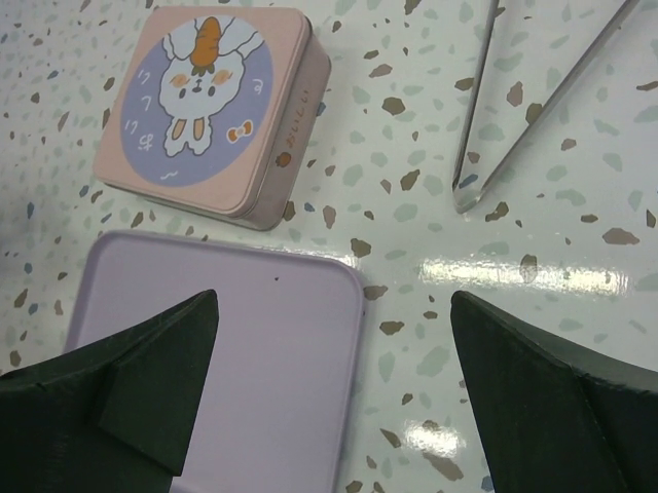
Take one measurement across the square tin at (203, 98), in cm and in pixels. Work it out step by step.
Actual size ~ 18.9 cm
Endpoints: (126, 73), (310, 133)
Size in pixels = sqrt((310 - 126)**2 + (133 - 73)**2) = 194 px
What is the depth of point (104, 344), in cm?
9.3
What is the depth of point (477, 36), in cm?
33.6
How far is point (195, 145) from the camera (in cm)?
34.0
